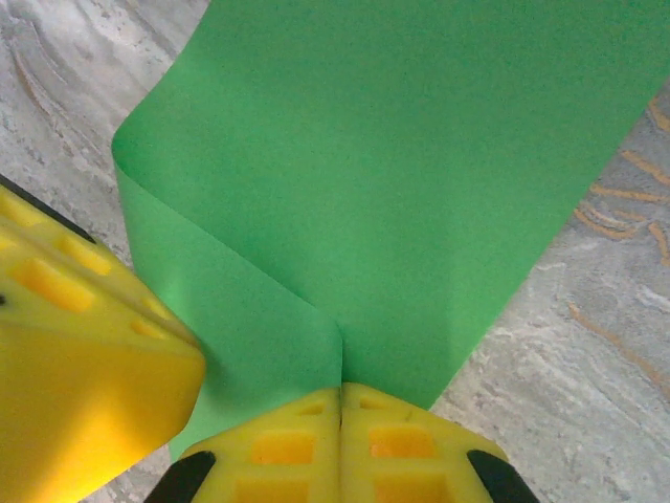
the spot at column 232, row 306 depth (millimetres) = 95
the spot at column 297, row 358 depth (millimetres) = 92
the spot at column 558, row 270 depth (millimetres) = 83
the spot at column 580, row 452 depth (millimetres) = 82
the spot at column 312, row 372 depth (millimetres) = 91
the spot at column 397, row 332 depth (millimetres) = 91
